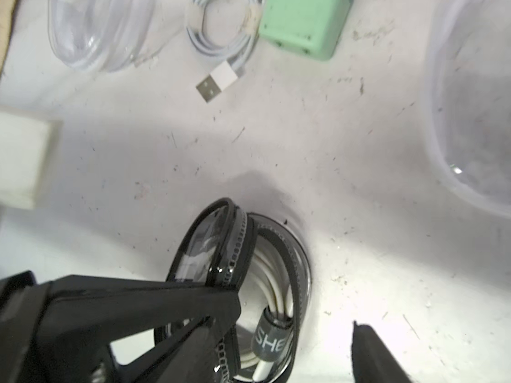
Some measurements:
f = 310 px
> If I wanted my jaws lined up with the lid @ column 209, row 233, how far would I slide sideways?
Close to 0.040 m left.
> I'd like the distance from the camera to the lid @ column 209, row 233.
0.172 m or so.
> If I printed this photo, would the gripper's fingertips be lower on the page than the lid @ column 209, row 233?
Yes.
